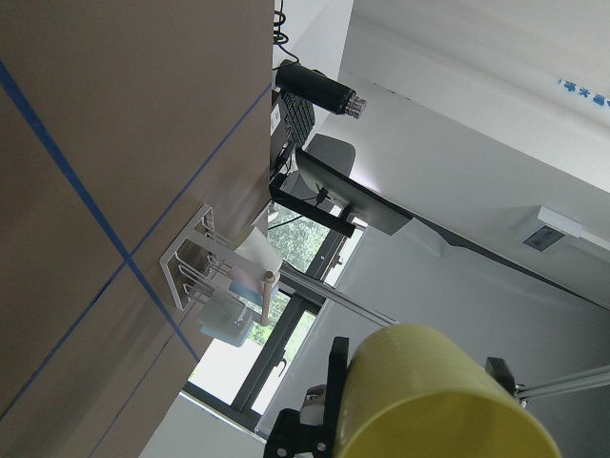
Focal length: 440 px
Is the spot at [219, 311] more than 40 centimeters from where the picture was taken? Yes.
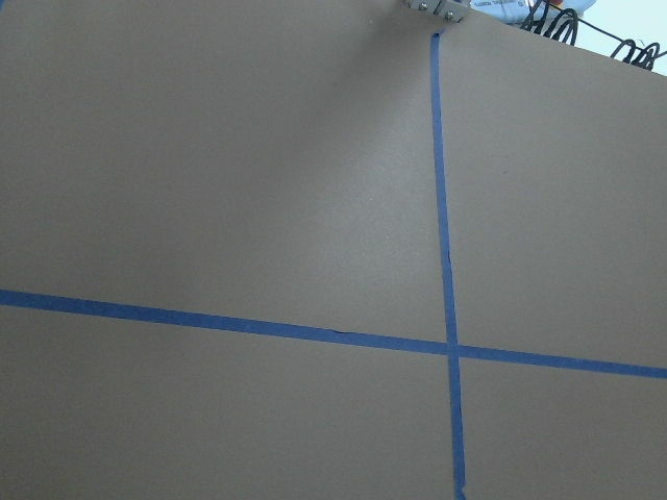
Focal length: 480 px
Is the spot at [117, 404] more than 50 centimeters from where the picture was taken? No.
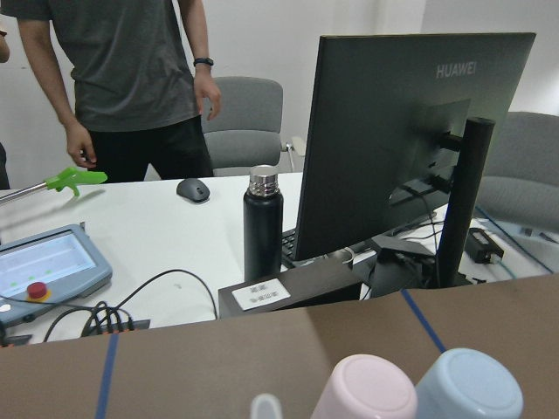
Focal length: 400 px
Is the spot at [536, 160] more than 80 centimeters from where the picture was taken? Yes.
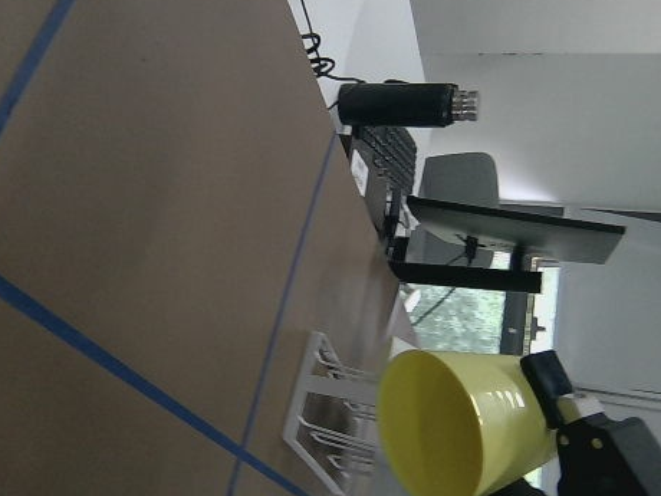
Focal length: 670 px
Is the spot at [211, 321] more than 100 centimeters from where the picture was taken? No.
